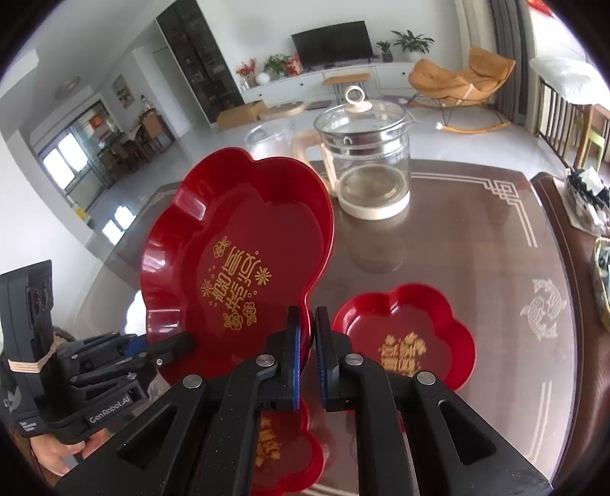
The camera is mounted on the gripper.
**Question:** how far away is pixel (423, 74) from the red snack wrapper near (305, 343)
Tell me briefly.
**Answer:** I don't see a red snack wrapper.

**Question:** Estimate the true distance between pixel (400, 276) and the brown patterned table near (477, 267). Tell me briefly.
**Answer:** Around 128 mm, point to point.

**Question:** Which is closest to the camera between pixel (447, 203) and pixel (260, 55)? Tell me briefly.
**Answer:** Pixel (447, 203) is in front.

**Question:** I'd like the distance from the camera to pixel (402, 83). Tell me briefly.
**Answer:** Approximately 1869 mm.

